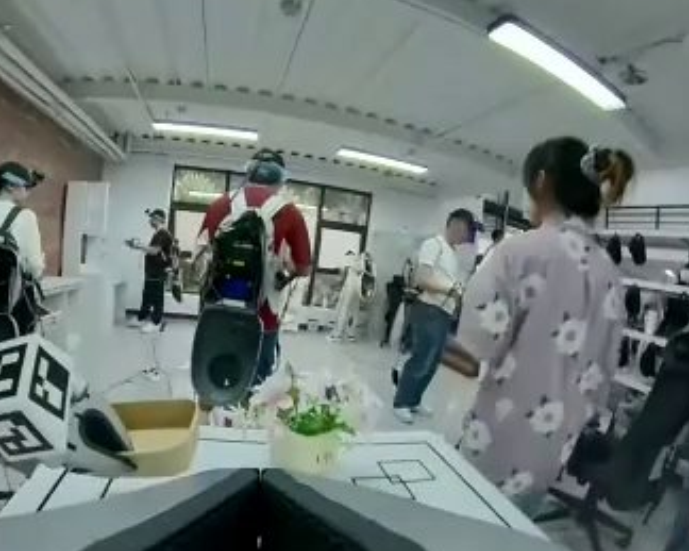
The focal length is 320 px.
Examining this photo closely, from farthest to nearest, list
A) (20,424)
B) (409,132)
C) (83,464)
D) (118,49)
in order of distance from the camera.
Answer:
(409,132), (118,49), (83,464), (20,424)

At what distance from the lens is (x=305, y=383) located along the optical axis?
22.29 inches

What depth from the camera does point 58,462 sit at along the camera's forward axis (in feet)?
0.571

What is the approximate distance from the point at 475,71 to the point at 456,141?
5.187 ft

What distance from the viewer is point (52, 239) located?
9.563ft

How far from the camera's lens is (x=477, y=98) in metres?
3.064

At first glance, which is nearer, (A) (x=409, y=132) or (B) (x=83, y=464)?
(B) (x=83, y=464)

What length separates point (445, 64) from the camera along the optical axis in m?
2.587

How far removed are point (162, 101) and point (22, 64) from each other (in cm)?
154.5

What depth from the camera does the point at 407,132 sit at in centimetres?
392.8

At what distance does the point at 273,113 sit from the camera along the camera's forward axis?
336.2 centimetres

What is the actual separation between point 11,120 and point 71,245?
1819 millimetres

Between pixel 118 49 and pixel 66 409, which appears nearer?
pixel 66 409

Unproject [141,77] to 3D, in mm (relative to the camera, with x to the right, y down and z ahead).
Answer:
(-2000, -2201, 2739)

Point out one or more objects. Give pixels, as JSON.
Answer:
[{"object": "container", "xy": [145, 430]}]

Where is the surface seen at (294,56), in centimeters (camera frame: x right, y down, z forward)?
(-34.9, -195.6, 261.8)

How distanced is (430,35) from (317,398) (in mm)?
2727

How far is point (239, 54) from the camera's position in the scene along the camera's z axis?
2.543m
